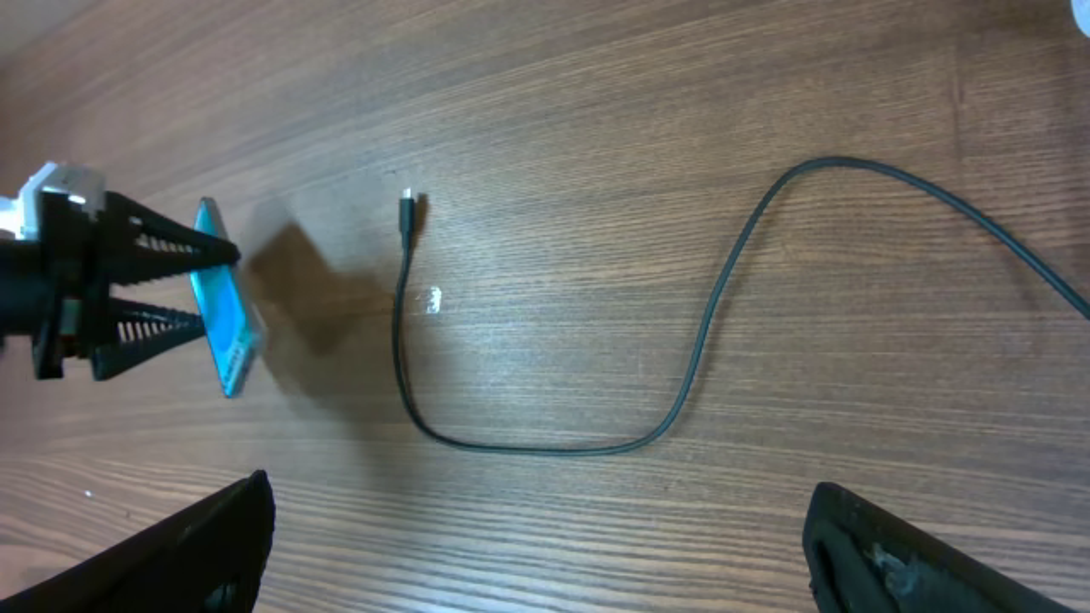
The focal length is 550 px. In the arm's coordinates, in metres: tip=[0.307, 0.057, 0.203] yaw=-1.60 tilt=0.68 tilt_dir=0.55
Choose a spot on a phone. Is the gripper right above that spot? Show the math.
Phone: at (232, 326)
Going straight down, the gripper lands at: (706, 421)
Gap right in the picture ≈ -0.292 m
Gap up in the picture ≈ 0.053 m
Picture right, in the arm's axes = (cos(yaw), sin(yaw)) = (cos(-1.60), sin(-1.60)) = (-0.029, -1.000)
Picture up, in the arm's axes = (-sin(yaw), cos(yaw)) = (1.000, -0.029)
Move = gap right × picture right + gap up × picture up = -0.292 × (-0.029, -1.000) + 0.053 × (1.000, -0.029) = (0.061, 0.290) m
Target = tip + move = (0.307, 0.057) + (0.061, 0.290) = (0.368, 0.347) m
Distance to move = √(0.061² + 0.290²) = 0.296 m
Lined up (within 0.02 m)? 0.296 ≥ 0.02, so no
